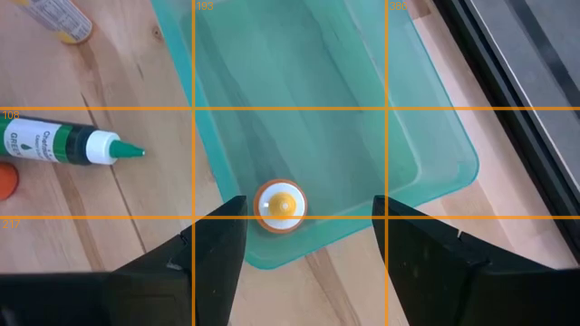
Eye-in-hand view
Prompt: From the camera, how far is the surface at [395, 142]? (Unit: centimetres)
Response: Roughly 28.1 cm

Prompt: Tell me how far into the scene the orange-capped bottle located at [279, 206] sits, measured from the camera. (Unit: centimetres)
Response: Roughly 16.4 cm

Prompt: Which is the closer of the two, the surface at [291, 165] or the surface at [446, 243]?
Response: The surface at [446, 243]

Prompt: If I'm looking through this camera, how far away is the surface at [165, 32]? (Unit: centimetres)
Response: Roughly 27.9 cm

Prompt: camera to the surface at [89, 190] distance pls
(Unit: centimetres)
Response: Roughly 25.4 cm

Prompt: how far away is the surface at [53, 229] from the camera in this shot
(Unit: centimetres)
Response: Roughly 24.7 cm

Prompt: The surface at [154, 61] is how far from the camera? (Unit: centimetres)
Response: Roughly 27.5 cm

